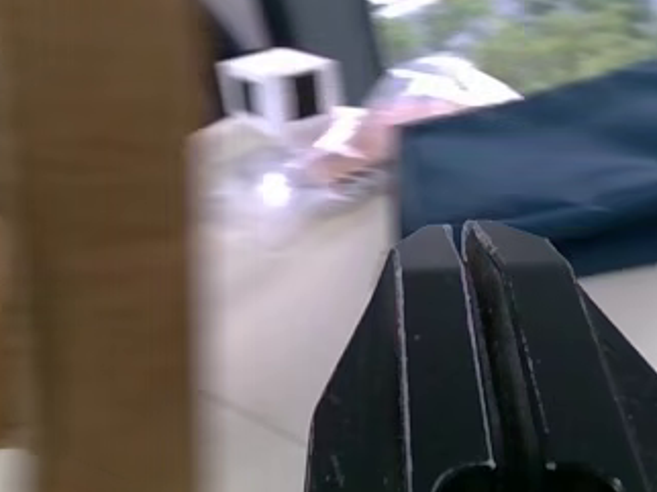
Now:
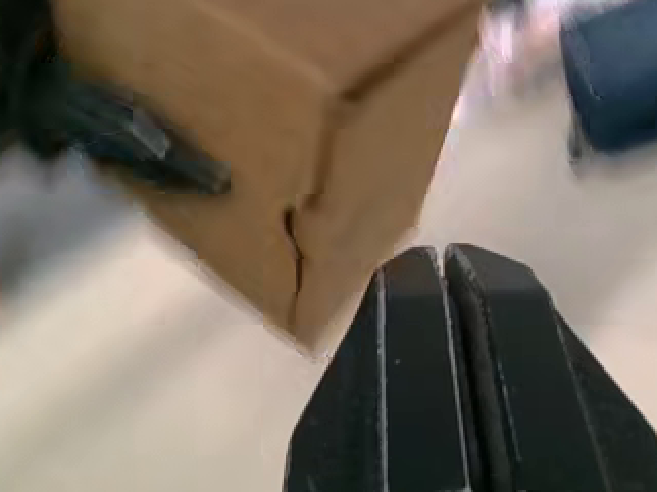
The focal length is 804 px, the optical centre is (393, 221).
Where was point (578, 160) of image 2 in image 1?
hidden
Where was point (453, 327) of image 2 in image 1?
on the gripper
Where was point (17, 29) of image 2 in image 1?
out of view
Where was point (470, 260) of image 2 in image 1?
on the gripper
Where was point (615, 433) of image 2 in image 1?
on the gripper
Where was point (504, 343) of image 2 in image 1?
on the gripper
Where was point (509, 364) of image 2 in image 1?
on the gripper
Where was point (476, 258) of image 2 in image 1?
on the gripper
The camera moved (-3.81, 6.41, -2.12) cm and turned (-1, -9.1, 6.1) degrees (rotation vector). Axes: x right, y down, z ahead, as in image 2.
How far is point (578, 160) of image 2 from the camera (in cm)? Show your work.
In image 1: hidden, so can't triangulate
Depth by eye ≈ 48.2 cm
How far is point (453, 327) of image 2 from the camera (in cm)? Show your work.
In image 1: it moves with the camera, so can't triangulate
Depth by eye ≈ 7.6 cm
